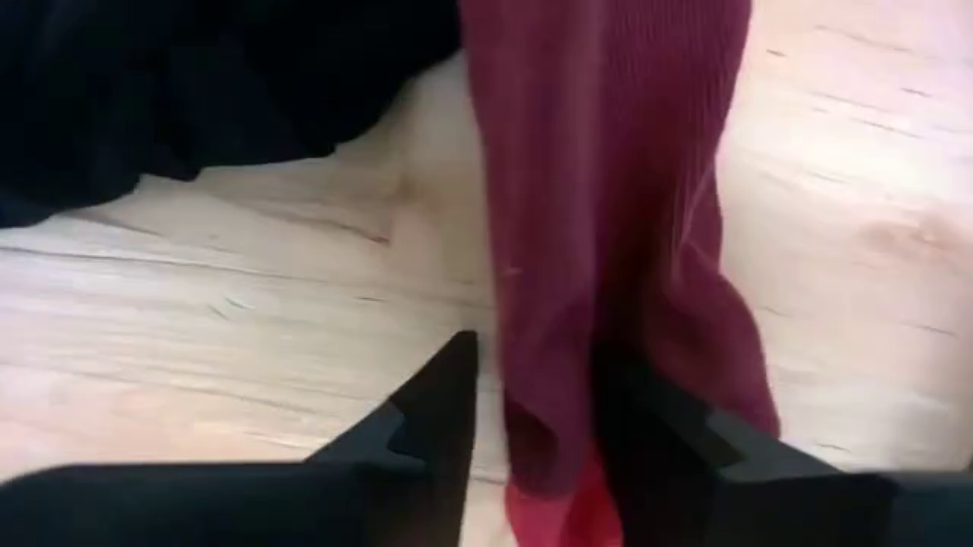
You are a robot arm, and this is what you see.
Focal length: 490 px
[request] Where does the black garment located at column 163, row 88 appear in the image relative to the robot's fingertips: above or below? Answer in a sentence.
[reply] In the image, the black garment located at column 163, row 88 is above the robot's fingertips.
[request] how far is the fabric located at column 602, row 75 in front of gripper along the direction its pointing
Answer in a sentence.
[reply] The fabric located at column 602, row 75 is 0.7 cm ahead.
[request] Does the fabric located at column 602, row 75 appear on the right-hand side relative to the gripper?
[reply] Yes
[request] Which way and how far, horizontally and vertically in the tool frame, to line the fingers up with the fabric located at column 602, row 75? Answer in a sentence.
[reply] To center the fabric located at column 602, row 75 on the tool axis, the gripper moves 1.2 cm to the right and 5.9 cm up.
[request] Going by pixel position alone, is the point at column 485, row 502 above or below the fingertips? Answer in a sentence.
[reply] The point at column 485, row 502 appears below the fingertips in the 2D image.
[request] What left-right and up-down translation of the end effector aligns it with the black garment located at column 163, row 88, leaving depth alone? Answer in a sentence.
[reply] Slide 6.7 cm to the left and 5.7 cm up.
